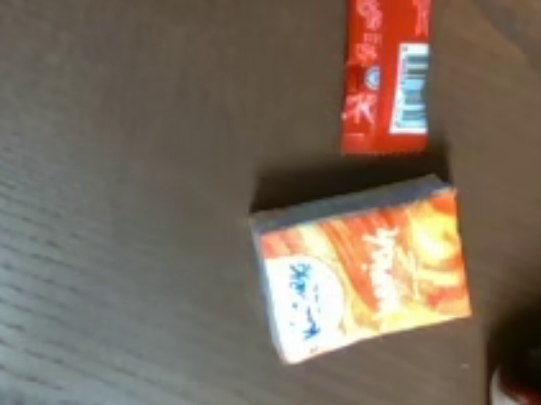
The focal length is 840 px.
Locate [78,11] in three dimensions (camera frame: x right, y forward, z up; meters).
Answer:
(-0.066, 0.290, 0.065)

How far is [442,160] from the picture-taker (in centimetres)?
32.6

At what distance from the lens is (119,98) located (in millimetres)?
299

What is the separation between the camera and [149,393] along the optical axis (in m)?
0.32

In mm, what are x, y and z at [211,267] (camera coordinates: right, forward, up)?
(-23, 318, -25)

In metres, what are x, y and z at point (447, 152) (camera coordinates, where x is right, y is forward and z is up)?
(0.068, 0.326, 0.019)

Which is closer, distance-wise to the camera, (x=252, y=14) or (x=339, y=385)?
(x=252, y=14)

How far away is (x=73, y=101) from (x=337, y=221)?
10.2 cm

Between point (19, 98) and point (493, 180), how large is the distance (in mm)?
182

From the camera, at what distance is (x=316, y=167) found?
31.7 centimetres

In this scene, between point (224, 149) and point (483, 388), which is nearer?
point (224, 149)

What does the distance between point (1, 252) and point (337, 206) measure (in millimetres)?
123

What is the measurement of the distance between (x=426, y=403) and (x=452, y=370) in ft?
0.06

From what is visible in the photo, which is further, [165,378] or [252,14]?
[165,378]

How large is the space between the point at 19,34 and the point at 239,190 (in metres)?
0.10

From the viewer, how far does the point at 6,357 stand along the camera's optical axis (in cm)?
30.9

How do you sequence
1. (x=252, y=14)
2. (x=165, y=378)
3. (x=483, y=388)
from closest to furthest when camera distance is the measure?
(x=252, y=14) < (x=165, y=378) < (x=483, y=388)

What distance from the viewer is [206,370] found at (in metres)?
0.33

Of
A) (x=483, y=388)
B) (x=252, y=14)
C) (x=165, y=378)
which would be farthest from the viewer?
(x=483, y=388)

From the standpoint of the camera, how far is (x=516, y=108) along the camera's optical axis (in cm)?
32.8

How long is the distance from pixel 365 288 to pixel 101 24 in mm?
130

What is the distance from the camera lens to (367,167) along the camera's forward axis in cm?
32.0

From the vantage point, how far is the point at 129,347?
1.041ft
